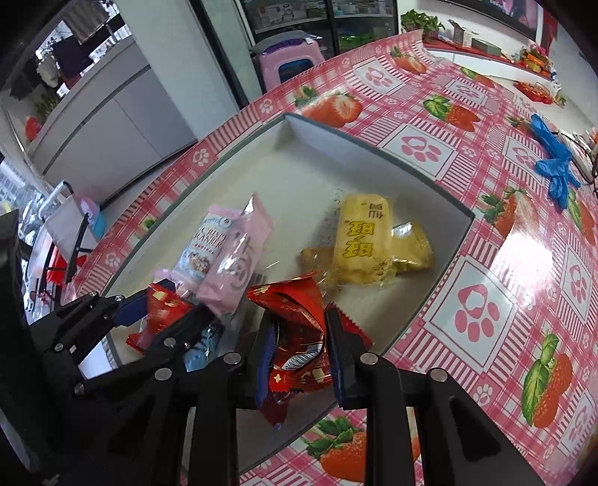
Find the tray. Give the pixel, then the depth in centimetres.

(374, 150), 17.0 cm

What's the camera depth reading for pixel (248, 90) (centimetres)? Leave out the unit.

83.8

